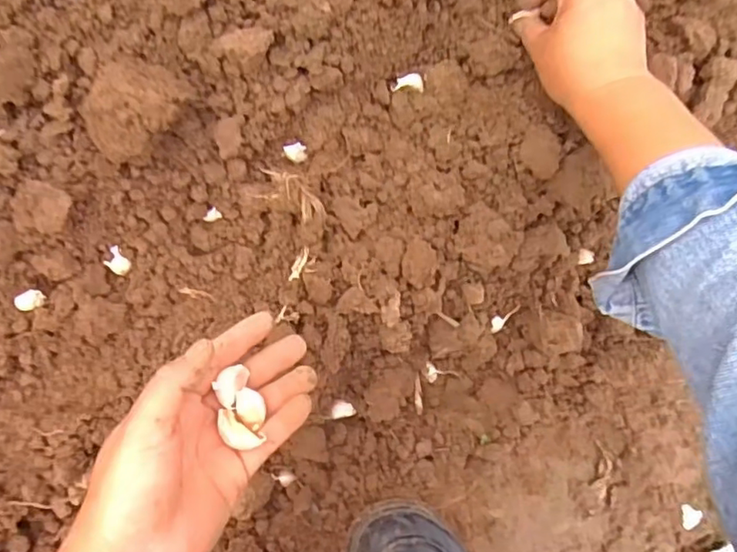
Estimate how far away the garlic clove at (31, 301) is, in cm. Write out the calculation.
Endpoints: (15, 307), (44, 294)
True size ≈ 2.5 cm
Size in pixels = √((44 - 15)² + (307 - 294)²) = 32 px
Focal length ≈ 580 px
Distance from the camera = focal length × true size / size in pixels = 580 × 2.5 / 32 = 45.3 cm
